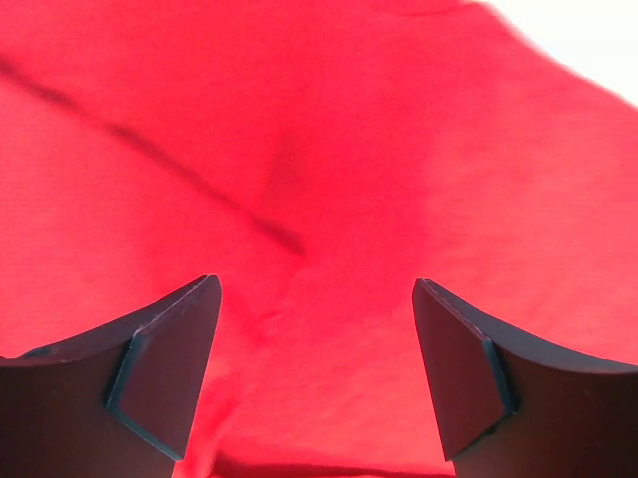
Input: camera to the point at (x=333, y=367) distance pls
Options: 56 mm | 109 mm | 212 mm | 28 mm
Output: 212 mm
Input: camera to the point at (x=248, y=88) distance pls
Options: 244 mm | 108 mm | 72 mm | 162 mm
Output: 162 mm
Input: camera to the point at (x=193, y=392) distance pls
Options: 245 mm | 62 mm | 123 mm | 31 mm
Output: 123 mm
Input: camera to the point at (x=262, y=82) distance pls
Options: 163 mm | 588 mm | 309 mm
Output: 163 mm
